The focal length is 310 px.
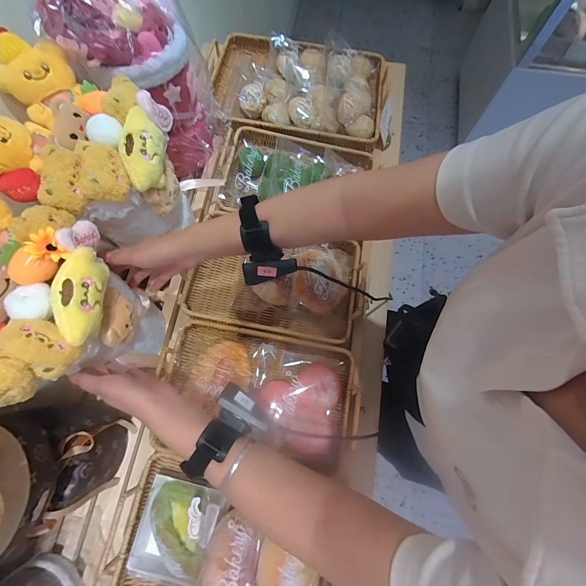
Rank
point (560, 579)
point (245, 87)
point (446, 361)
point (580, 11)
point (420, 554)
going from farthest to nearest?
point (580, 11) → point (245, 87) → point (446, 361) → point (420, 554) → point (560, 579)

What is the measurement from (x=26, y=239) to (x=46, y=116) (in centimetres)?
17.7

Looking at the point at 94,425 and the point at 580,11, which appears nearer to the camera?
the point at 94,425

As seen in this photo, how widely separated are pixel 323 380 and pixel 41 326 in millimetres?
373

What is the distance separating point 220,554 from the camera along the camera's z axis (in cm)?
38.9

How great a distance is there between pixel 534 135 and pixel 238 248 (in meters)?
0.297

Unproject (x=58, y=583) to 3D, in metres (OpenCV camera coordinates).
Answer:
(-0.325, 0.404, 0.425)

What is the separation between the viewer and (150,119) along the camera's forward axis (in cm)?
38.8

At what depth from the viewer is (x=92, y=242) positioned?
352 millimetres

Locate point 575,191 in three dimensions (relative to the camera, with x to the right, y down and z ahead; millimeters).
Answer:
(162, -58, 176)

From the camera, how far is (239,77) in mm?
672

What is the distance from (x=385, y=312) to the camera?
0.607 m

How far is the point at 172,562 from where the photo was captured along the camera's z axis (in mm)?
420

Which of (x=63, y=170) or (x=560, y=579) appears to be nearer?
(x=560, y=579)

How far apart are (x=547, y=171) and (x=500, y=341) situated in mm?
117

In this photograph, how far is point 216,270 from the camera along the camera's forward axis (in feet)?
1.863

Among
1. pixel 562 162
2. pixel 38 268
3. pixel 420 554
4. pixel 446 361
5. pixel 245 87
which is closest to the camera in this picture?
pixel 562 162

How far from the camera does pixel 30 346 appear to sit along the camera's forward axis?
0.961 ft

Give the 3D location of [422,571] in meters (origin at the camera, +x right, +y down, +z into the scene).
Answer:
(0.085, 0.182, 0.200)

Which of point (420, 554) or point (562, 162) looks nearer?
point (562, 162)

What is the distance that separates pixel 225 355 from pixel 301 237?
253 mm

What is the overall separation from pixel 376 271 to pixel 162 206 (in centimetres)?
42.0

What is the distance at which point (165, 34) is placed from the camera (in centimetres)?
46.2
